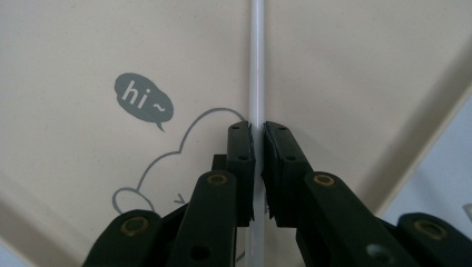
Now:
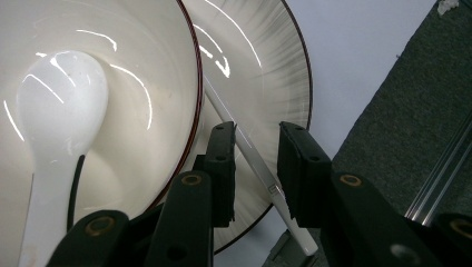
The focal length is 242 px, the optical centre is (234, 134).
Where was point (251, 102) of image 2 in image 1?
out of view
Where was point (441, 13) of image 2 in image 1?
out of view
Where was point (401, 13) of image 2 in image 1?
out of view
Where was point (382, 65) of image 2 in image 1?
out of view
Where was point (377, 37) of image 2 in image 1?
out of view
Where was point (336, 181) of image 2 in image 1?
on the gripper
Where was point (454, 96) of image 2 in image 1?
out of view
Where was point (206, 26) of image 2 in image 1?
out of view
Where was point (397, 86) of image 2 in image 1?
out of view
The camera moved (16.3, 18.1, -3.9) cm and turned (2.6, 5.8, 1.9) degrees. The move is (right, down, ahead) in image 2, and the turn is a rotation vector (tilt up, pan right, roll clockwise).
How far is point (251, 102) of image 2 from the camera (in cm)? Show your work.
In image 1: out of view, so can't triangulate
Estimated depth ≈ 15.0 cm
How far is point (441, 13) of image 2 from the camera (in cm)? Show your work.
In image 1: out of view, so can't triangulate
Estimated depth ≈ 87.2 cm
